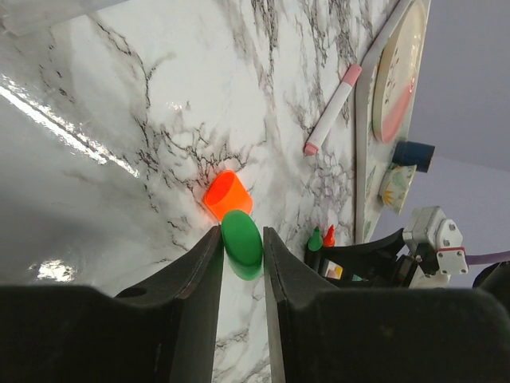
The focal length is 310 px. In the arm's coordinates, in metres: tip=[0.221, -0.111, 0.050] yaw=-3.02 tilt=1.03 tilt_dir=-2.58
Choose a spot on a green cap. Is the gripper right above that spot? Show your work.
Green cap: at (240, 231)
Where the gripper would land: (179, 209)
Gap right in the image ~ -0.006 m, after correcting for the viewing angle (in raw pixels, the point is right of the landing spot)
Gap up in the image ~ 0.007 m, after correcting for the viewing angle (in raw pixels, the point is below the landing spot)
Image right, in the arm's axes = (cos(yaw), sin(yaw)) = (cos(-3.02), sin(-3.02)) = (-0.993, -0.121)
Image up, in the arm's axes = (-sin(yaw), cos(yaw)) = (0.121, -0.993)
Move = gap right * image right + gap up * image up = -0.006 * (-0.993, -0.121) + 0.007 * (0.121, -0.993) = (0.007, -0.006) m
Target = tip + move = (0.221, -0.111) + (0.007, -0.006) = (0.228, -0.117) m
Length of the move = sqrt(0.007**2 + (-0.006)**2) = 0.009 m
Lined up (within 0.02 m)? 0.009 < 0.02, so yes
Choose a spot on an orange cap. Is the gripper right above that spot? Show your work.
Orange cap: at (225, 195)
Where the gripper would land: (179, 209)
Gap right in the image ~ 0.027 m
Gap up in the image ~ -0.001 m
Image right, in the arm's axes = (cos(yaw), sin(yaw)) = (cos(-3.02), sin(-3.02)) = (-0.993, -0.121)
Image up, in the arm's axes = (-sin(yaw), cos(yaw)) = (0.121, -0.993)
Move = gap right * image right + gap up * image up = 0.027 * (-0.993, -0.121) + (-0.001) * (0.121, -0.993) = (-0.027, -0.002) m
Target = tip + move = (0.221, -0.111) + (-0.027, -0.002) = (0.194, -0.113) m
Length of the move = sqrt((-0.027)**2 + (-0.002)**2) = 0.027 m
Lined up (within 0.02 m)? 0.027 >= 0.02, so no
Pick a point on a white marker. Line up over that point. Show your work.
White marker: at (340, 95)
Where the gripper would land: (179, 209)
Gap right in the image ~ 0.216 m
Gap up in the image ~ 0.025 m
Image right, in the arm's axes = (cos(yaw), sin(yaw)) = (cos(-3.02), sin(-3.02)) = (-0.993, -0.121)
Image up, in the arm's axes = (-sin(yaw), cos(yaw)) = (0.121, -0.993)
Move = gap right * image right + gap up * image up = 0.216 * (-0.993, -0.121) + 0.025 * (0.121, -0.993) = (-0.211, -0.051) m
Target = tip + move = (0.221, -0.111) + (-0.211, -0.051) = (0.010, -0.162) m
Length of the move = sqrt((-0.211)**2 + (-0.051)**2) = 0.217 m
Lined up before the move (within 0.02 m)? 0.217 >= 0.02, so no
